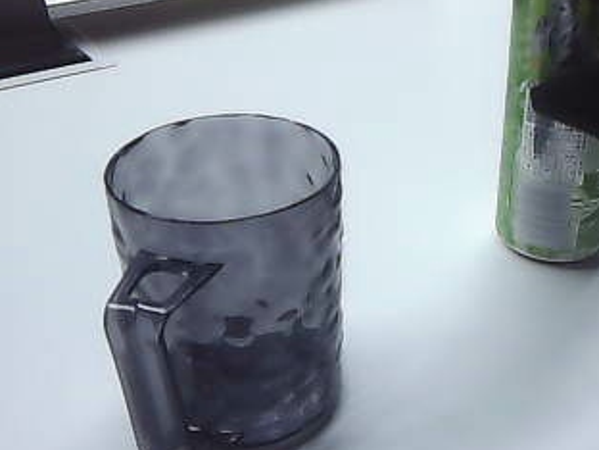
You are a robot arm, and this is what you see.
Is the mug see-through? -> Yes, the mug is see-through.
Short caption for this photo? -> Mug and can on a white surface
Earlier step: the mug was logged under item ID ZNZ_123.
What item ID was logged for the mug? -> ZNZ_123
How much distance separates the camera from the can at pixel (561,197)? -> 37 cm
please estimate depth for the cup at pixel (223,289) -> 26 cm
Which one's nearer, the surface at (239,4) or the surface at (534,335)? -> the surface at (534,335)
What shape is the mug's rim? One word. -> Round
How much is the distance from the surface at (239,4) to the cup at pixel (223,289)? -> 53 cm
